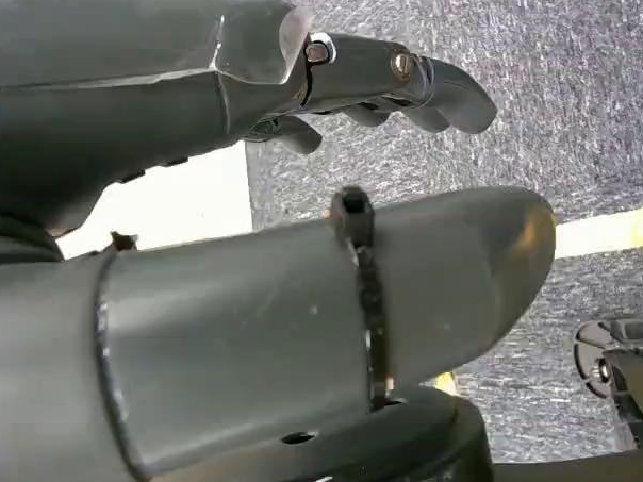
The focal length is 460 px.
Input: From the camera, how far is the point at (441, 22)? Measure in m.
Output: 0.647 meters
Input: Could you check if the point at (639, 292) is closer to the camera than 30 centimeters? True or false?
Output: False
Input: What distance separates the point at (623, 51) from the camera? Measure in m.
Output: 0.458 meters
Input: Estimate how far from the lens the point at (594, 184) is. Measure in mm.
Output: 491 millimeters
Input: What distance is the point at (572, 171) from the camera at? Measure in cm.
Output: 50.9 centimeters
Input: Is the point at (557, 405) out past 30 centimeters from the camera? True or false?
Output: True
